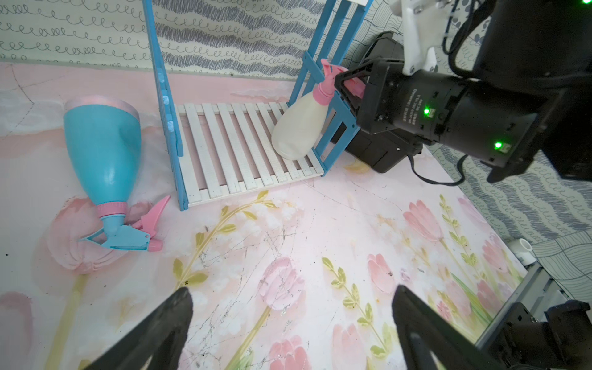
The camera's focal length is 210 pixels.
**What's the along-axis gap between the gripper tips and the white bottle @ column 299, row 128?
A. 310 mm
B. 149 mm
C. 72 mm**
A

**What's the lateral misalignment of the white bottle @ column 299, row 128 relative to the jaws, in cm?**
Right by 1.4 cm

